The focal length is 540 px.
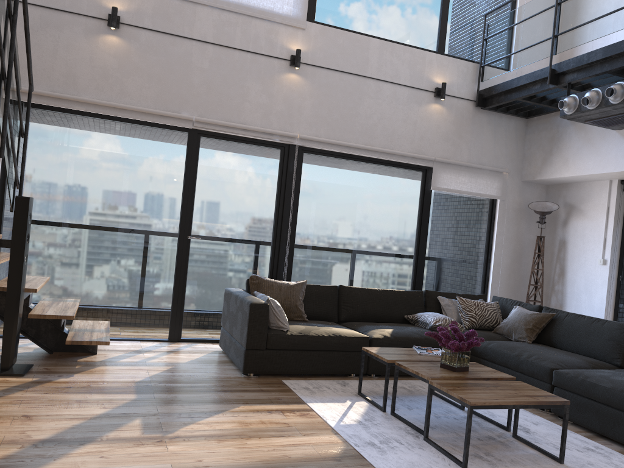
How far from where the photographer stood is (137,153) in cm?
501

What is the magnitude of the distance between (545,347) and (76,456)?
148 inches

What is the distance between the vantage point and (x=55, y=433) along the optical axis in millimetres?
2729

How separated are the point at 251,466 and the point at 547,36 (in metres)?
4.84

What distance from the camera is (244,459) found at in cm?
263

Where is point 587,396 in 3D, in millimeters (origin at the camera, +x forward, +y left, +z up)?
(3620, -1843, -1032)

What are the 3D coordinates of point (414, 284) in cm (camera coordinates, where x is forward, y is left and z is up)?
(610, -115, -48)

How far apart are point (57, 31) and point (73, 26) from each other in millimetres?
139

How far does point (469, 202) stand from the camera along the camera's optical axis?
6340 millimetres

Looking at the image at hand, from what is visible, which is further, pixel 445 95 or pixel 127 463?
pixel 445 95

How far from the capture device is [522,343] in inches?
185

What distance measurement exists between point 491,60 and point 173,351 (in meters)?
4.59

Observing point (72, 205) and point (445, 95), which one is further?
point (445, 95)

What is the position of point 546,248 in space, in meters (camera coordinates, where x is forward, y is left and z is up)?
(6.54, -2.84, -0.07)

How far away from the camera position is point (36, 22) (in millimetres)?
4625

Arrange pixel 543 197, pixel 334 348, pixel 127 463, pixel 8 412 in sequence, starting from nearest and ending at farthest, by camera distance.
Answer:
pixel 127 463
pixel 8 412
pixel 334 348
pixel 543 197

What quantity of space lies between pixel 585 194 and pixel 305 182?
3178 mm

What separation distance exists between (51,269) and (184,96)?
197 cm

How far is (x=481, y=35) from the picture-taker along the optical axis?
6.29m

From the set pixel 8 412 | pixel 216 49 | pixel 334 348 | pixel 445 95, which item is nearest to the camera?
pixel 8 412

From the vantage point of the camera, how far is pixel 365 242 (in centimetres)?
589

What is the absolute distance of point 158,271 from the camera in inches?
201

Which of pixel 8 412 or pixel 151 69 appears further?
pixel 151 69
